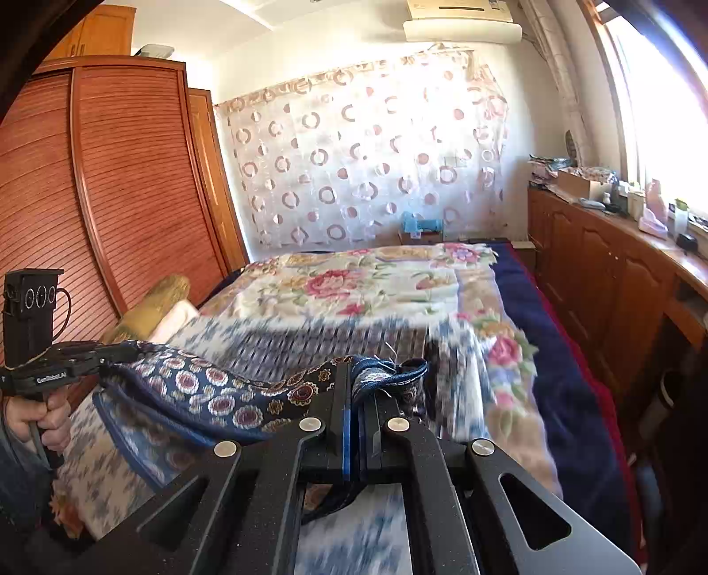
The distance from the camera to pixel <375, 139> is six feet.
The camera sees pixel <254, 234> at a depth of eight feet.
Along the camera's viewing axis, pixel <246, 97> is six feet out.
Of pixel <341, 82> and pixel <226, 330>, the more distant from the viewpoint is pixel <341, 82>.
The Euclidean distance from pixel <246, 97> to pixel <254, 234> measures four feet.
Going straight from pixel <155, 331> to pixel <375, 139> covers six feet.
